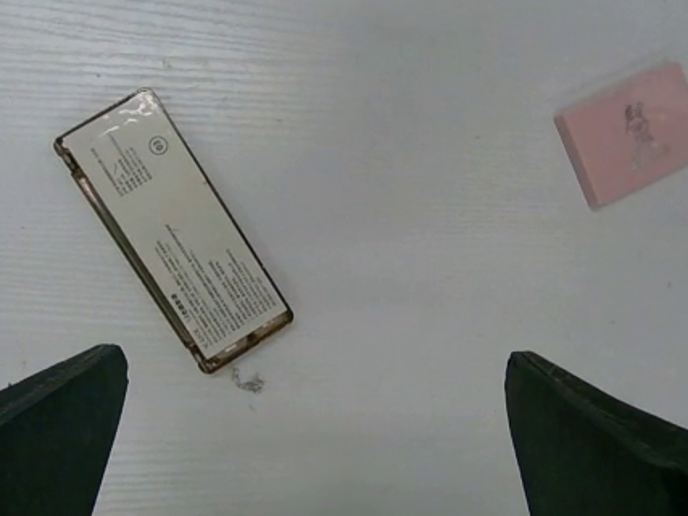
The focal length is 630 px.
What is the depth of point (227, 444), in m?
0.311
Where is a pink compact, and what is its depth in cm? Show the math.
Pixel: (634, 133)
Endpoints: (614, 88), (654, 179)
Size in the image = √((654 − 614)² + (179 − 88)²) = 99 px
Real size ≈ 5.3 cm
Distance = focal length × real size ÷ size in the image = 630 × 5.3 ÷ 99 = 33.7 cm
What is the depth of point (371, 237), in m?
0.317
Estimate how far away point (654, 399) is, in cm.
34.7
